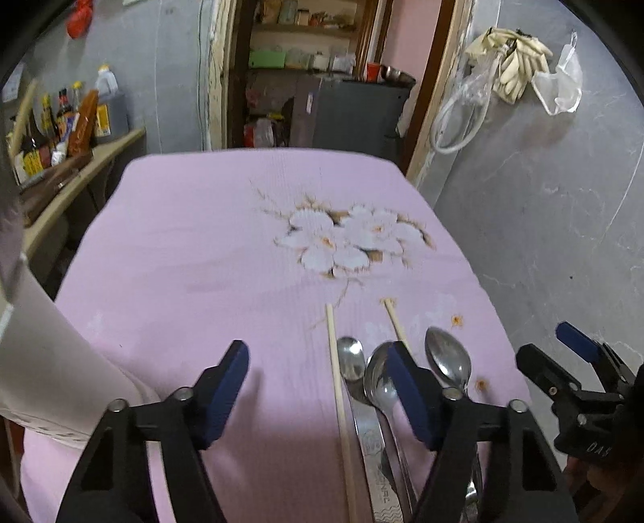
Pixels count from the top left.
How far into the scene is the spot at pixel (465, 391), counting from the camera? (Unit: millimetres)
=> 154 mm
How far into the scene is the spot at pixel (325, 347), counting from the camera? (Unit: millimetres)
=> 171 mm
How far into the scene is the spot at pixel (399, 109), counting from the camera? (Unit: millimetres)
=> 921 mm
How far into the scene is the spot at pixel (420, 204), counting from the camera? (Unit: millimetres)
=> 334 mm
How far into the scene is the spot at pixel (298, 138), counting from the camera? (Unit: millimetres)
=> 1194 mm
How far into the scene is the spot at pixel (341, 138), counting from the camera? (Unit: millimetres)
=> 1000 mm
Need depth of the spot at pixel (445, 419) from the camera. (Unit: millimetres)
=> 64 mm
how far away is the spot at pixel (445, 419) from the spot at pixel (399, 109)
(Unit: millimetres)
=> 1260 mm
